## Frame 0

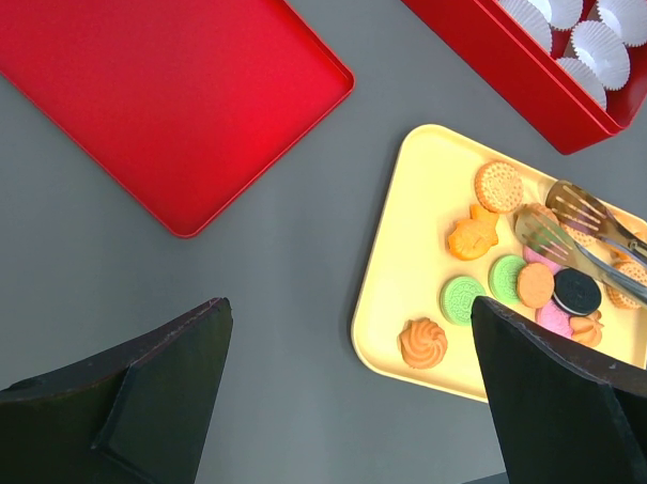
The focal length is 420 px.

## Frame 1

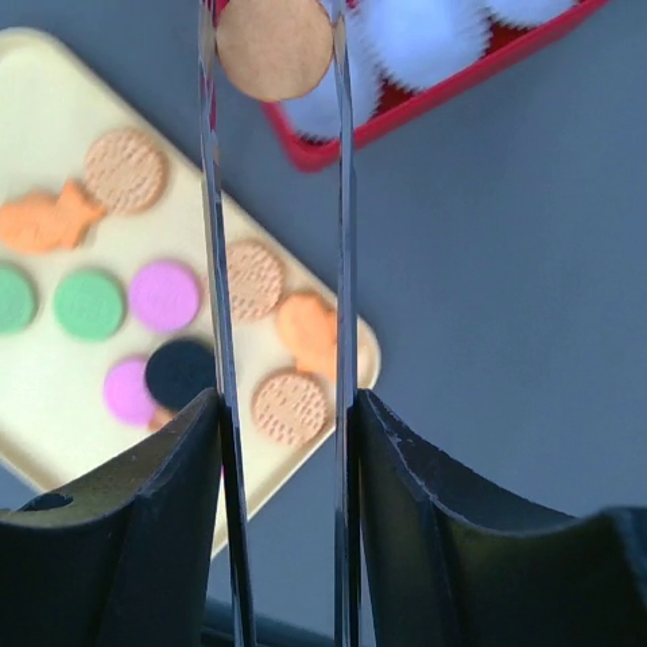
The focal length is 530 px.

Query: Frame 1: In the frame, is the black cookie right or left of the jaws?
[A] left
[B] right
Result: A
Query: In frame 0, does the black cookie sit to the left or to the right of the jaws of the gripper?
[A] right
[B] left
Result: A
